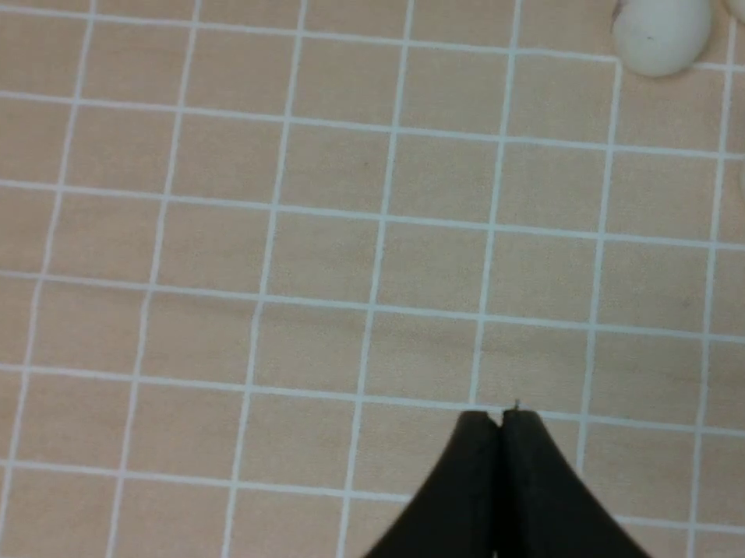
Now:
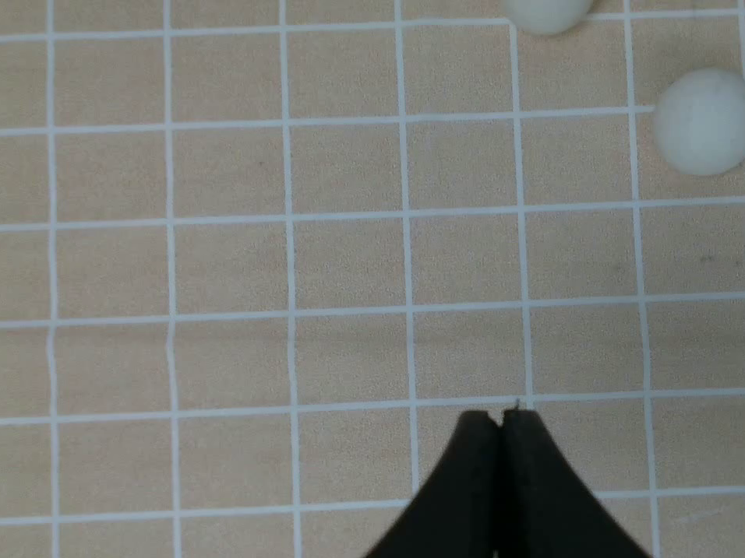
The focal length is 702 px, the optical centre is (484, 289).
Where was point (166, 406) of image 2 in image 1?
[241, 380]
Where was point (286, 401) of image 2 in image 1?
[353, 390]
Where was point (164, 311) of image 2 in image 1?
[255, 290]
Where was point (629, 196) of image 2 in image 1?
[707, 237]
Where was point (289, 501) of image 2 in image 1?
[341, 486]
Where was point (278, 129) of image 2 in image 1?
[386, 135]
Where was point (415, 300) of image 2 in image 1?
[488, 310]
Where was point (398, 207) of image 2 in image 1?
[485, 220]
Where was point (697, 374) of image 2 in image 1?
out of view
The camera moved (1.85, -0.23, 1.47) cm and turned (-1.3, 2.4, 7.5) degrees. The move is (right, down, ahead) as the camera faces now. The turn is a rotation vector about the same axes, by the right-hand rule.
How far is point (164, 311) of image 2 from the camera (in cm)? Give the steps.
In image 1: (255, 290)
Lens distortion: small
With the camera's turn undone = (255, 290) rotated by (1.3, -2.4, -7.5) degrees = (223, 306)
Shift in x = 223 - 164 = 59 px
Pixels from centre = 223 - 484 = -261 px
Depth = (focal length · move right - pixels from centre · move ahead) / shift = (702 · 1.85 - (-261) · 1.47) / 59 = (1298.7 - (-383.67)) / 59 = 1682.37 / 59 = 28.5 cm
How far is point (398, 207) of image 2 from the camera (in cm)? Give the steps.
In image 1: (485, 220)
Lens distortion: small
With the camera's turn undone = (485, 220) rotated by (1.3, -2.4, -7.5) degrees = (446, 206)
Shift in x = 446 - 398 = 48 px
Pixels from centre = 446 - 484 = -38 px
Depth = (focal length · move right - pixels from centre · move ahead) / shift = (702 · 1.85 - (-38) · 1.47) / 48 = (1298.7 - (-55.86)) / 48 = 1354.56 / 48 = 28.2 cm
